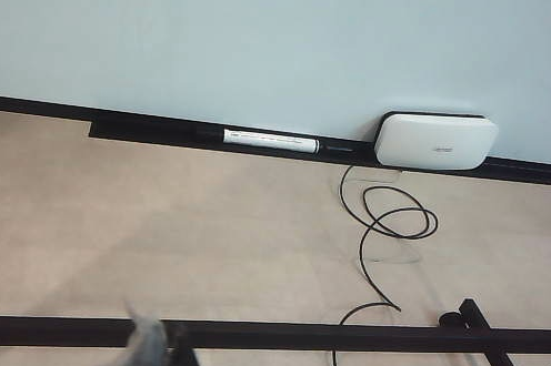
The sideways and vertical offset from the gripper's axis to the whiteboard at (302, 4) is 0.088 meters to the right and 0.039 meters down.
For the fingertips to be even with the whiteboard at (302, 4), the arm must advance 0.418 meters.
